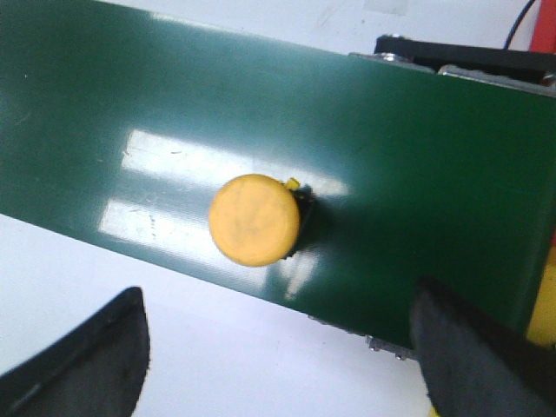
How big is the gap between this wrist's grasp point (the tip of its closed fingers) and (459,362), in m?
0.046

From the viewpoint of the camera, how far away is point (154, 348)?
1.080ft

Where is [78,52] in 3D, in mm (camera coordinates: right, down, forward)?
(-127, -92, 270)

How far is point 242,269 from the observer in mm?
246

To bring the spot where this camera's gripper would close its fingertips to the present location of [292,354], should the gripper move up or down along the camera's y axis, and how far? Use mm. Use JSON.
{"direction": "down", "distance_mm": 81}

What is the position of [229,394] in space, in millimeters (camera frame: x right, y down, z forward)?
(-38, 144, 317)

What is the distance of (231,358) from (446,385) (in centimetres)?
24.6

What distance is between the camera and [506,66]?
9.05 inches

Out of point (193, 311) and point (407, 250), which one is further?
point (193, 311)

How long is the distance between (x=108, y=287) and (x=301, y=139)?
0.204 metres

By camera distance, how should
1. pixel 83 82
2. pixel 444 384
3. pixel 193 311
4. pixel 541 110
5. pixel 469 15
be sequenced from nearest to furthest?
1. pixel 444 384
2. pixel 541 110
3. pixel 83 82
4. pixel 469 15
5. pixel 193 311

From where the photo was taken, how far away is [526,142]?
0.222 metres

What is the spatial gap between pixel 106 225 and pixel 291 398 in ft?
0.582

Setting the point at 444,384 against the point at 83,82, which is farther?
the point at 83,82

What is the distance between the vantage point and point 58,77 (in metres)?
0.271

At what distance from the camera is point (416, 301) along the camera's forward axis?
0.366ft

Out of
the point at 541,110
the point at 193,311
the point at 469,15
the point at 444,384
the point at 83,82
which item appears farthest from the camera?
the point at 193,311

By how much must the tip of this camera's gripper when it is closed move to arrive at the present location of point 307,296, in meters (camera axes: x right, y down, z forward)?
(0.014, 0.023, 0.122)

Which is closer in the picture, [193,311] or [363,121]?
[363,121]

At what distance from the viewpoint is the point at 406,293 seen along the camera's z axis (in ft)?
0.754

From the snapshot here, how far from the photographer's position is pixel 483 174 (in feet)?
0.739

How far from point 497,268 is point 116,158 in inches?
8.85

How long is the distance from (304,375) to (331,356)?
0.024m

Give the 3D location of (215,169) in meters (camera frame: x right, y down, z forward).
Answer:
(-0.038, -0.017, 0.251)

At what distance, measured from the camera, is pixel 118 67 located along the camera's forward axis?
0.264 meters

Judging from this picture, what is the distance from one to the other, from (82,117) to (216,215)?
6.18 inches

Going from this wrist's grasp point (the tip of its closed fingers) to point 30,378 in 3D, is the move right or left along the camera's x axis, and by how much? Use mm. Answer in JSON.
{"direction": "left", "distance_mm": 43}
